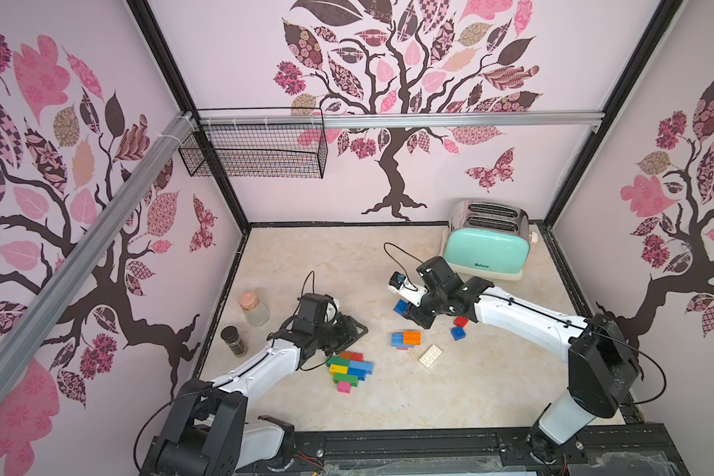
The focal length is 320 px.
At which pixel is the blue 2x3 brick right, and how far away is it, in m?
(361, 374), 0.866 m
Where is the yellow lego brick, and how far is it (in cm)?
(333, 369), 85.3 cm
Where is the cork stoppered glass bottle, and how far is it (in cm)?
(256, 312), 91.7 cm
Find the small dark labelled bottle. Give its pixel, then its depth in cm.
(229, 334), 83.8 cm
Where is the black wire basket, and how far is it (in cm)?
(221, 143), 96.7 cm
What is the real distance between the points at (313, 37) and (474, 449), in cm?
107.9
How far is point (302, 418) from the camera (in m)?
0.803
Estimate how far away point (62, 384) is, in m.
0.564
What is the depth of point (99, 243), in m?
0.595
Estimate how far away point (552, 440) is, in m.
0.638
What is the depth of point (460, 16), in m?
0.768
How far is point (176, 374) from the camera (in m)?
0.870
